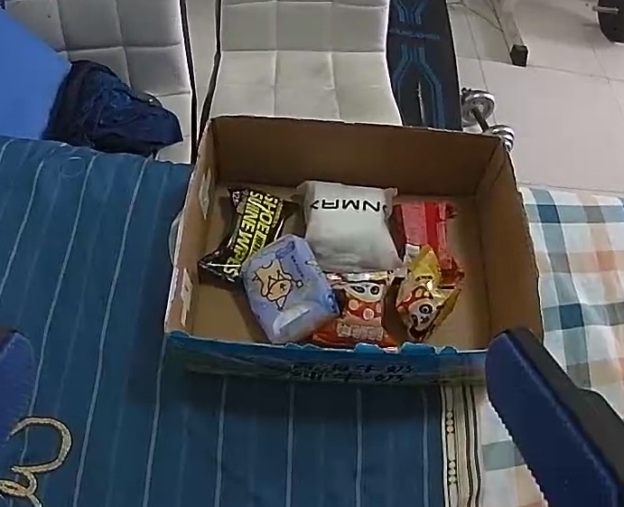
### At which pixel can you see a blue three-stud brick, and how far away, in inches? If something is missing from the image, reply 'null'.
null

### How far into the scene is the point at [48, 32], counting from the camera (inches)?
The depth is 39.4 inches.

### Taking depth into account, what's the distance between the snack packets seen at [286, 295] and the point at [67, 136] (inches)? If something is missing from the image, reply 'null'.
Estimated: 26.8 inches.

